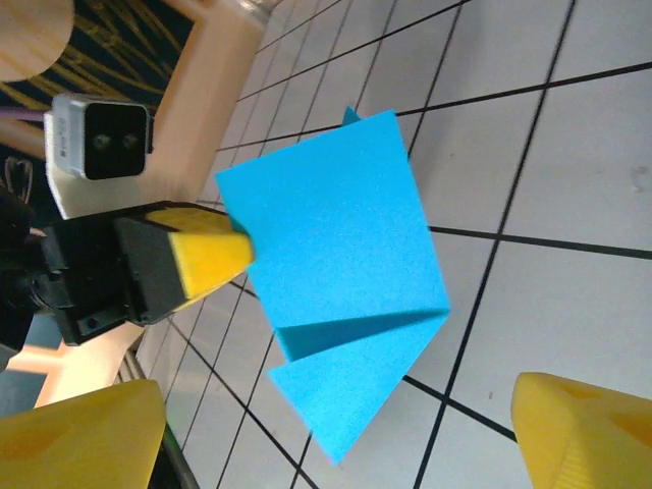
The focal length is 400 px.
What's the approach-axis offset to the paper at (344,274) from the fingertips?
A) 16.3 cm
B) 27.3 cm
C) 9.8 cm

C

side-to-side offset of the paper at (344,274) from fingertips

right: 0.7 cm

